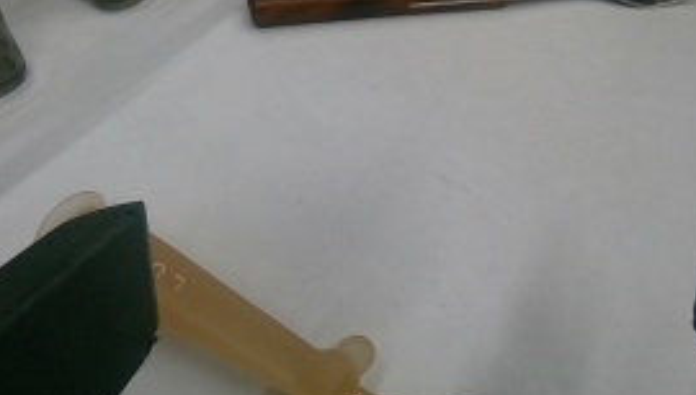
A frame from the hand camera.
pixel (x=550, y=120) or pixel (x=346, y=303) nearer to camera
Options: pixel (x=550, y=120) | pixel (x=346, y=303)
pixel (x=346, y=303)
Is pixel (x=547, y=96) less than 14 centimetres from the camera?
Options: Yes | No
No
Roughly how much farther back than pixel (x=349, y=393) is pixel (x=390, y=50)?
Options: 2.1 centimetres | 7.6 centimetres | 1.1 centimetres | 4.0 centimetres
7.6 centimetres
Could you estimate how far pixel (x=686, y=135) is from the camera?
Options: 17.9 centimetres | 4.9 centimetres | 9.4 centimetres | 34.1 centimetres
17.9 centimetres
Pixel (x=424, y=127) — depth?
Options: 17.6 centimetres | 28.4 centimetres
17.6 centimetres
